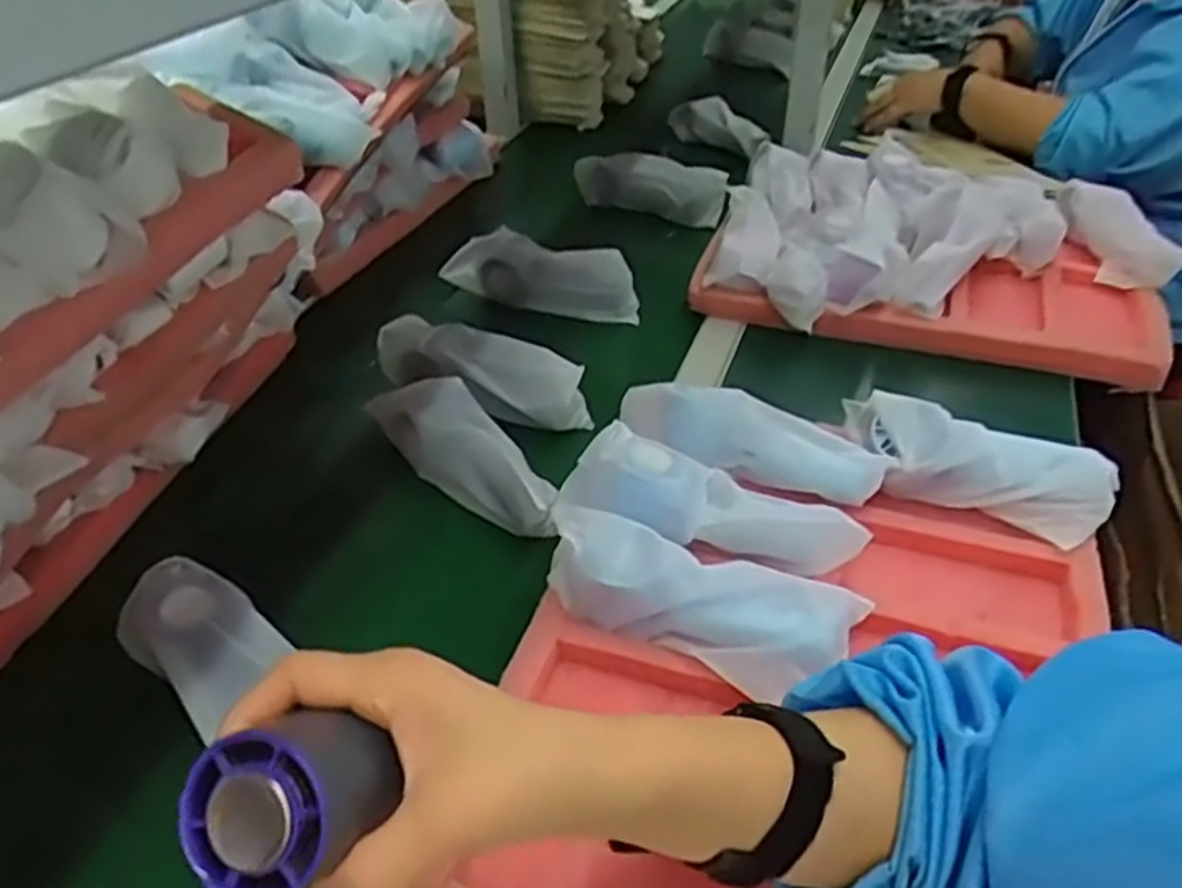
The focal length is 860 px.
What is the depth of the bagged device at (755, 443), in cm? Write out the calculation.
Edge pixels: (632, 387), (873, 495)
True size ≈ 19.0 cm
Apparent size = √((873 - 632)² + (495 - 387)²) = 264 px
Distance from the camera = focal length · true size / apparent size = 860 · 19.0 / 264 = 61.9 cm
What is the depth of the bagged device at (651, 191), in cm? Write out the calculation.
Edge pixels: (573, 169), (725, 202)
True size ≈ 18.8 cm
Apparent size = √((725 - 573)² + (202 - 169)²) = 156 px
Distance from the camera = focal length · true size / apparent size = 860 · 18.8 / 156 = 103.6 cm
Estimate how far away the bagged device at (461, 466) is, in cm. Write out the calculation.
Edge pixels: (404, 386), (536, 537)
True size ≈ 15.4 cm
Apparent size = √((536 - 404)² + (537 - 386)²) = 201 px
Distance from the camera = focal length · true size / apparent size = 860 · 15.4 / 201 = 65.9 cm
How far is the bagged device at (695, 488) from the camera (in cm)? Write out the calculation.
Edge pixels: (580, 457), (844, 564)
True size ≈ 18.6 cm
Apparent size = √((844 - 580)² + (564 - 457)²) = 285 px
Distance from the camera = focal length · true size / apparent size = 860 · 18.6 / 285 = 56.1 cm
